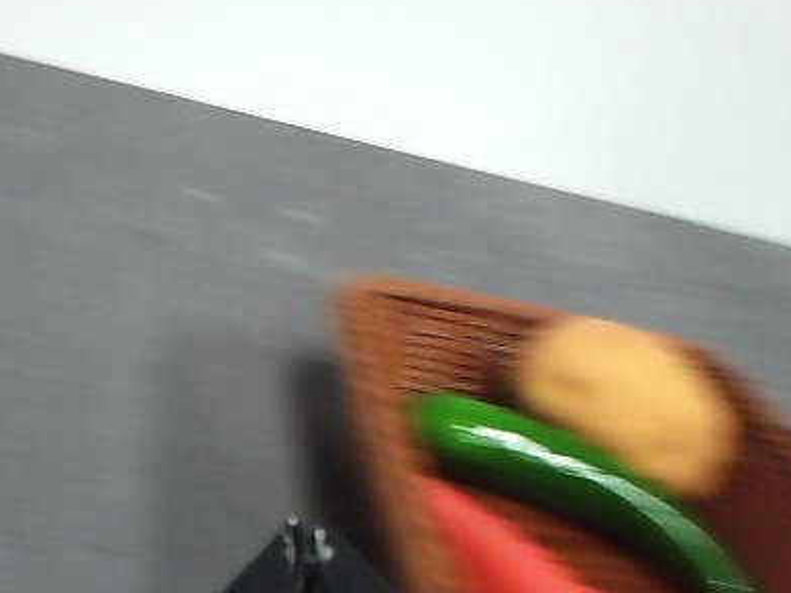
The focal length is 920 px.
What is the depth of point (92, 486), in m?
0.320
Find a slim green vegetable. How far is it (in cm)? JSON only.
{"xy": [484, 445], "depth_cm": 35.5}
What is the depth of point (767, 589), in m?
0.340
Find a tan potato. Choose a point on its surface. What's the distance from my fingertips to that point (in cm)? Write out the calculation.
Where the fingertips would meet: at (314, 588), depth ≈ 12.3 cm
Tan potato: at (606, 380), depth ≈ 36.0 cm
Ahead = object depth - fingertip depth = 36.0 - 12.3 = 23.7 cm
Right of the fingertips ≈ 11.5 cm
Down from the fingertips ≈ -2.4 cm
Straight-line distance = √(ahead² + right² + down²) = √(23.7² + 11.5² + (-2.4)²) = 26.5 cm
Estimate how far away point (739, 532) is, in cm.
36.1
